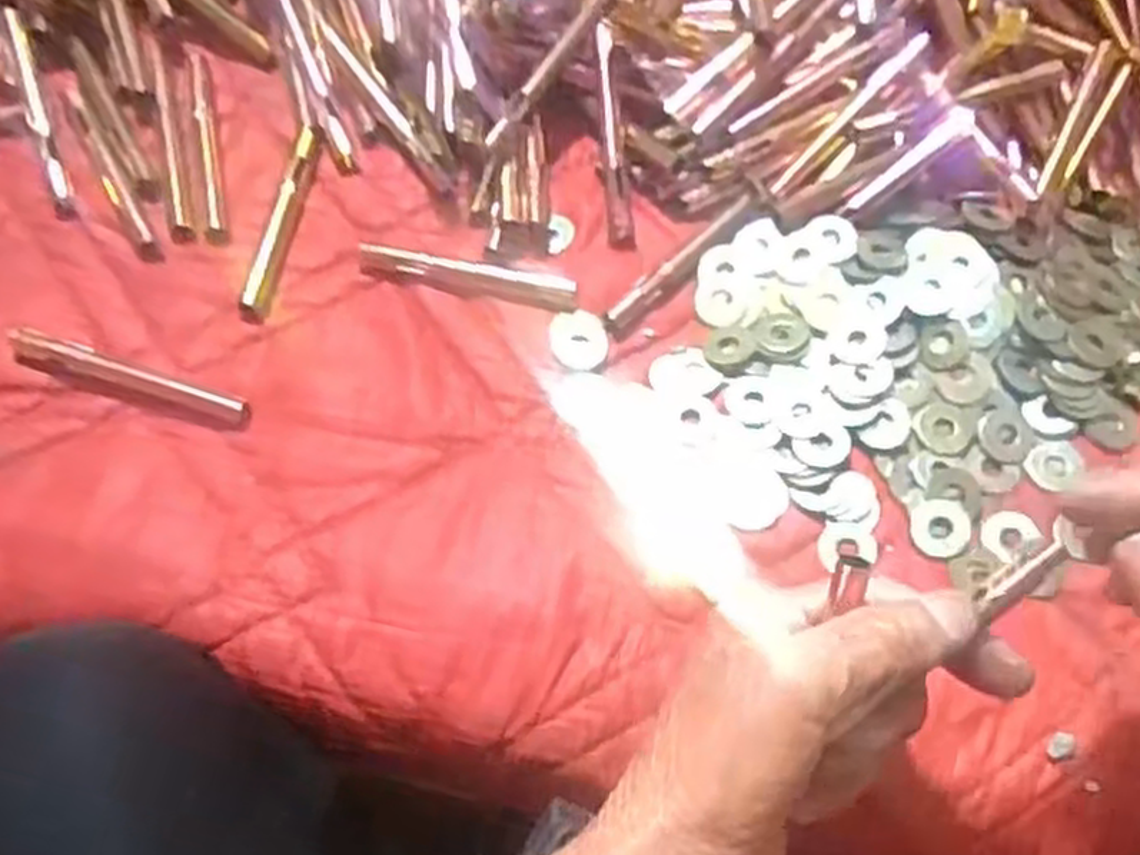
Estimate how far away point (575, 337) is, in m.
0.422
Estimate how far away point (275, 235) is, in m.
0.430
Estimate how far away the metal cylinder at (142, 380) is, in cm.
39.9
